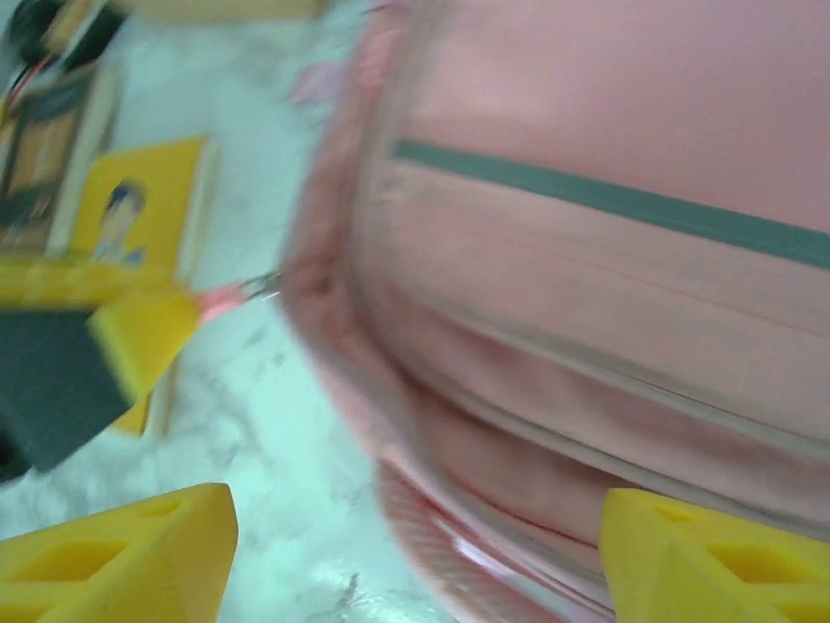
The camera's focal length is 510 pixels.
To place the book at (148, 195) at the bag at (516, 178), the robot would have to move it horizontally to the right in the image.
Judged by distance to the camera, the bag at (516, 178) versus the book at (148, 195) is closer.
